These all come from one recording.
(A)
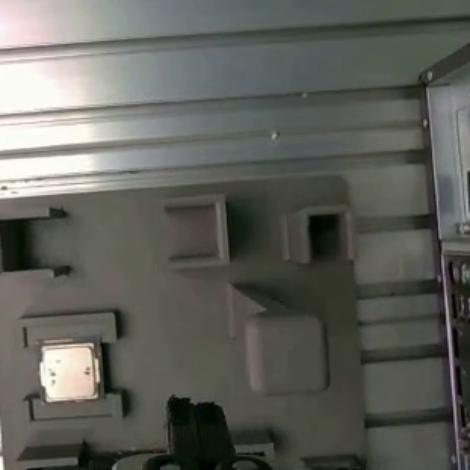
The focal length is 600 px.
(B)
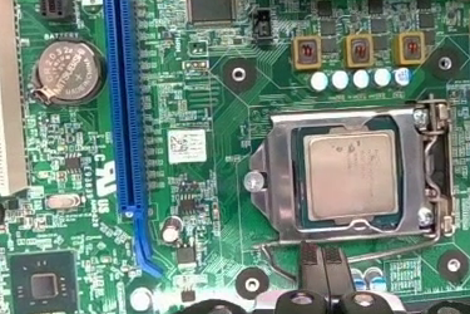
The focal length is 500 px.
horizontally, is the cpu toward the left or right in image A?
left
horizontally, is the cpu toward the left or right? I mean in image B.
right
